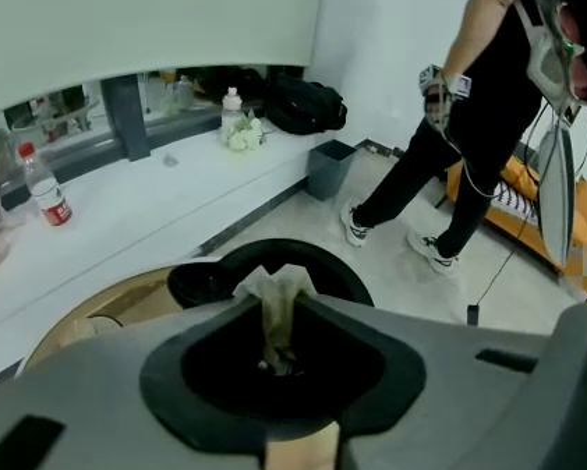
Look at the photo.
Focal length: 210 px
Query: What is the depth value of pixel (x=412, y=232), in mm?
Result: 1188 mm
Query: What is the depth value of pixel (x=236, y=229), in mm?
Result: 922 mm
Query: What is the depth value of pixel (x=297, y=17), in mm?
Result: 638 mm
Query: What is the depth value of pixel (x=409, y=300), in mm?
Result: 912 mm
Query: What is the depth value of pixel (x=354, y=261), in mm?
Result: 1012 mm
Query: What is the depth value of pixel (x=382, y=50), in mm?
Result: 1049 mm
Query: Can you estimate how far pixel (x=236, y=229) is from pixel (x=166, y=36), in mm?
Result: 771 mm
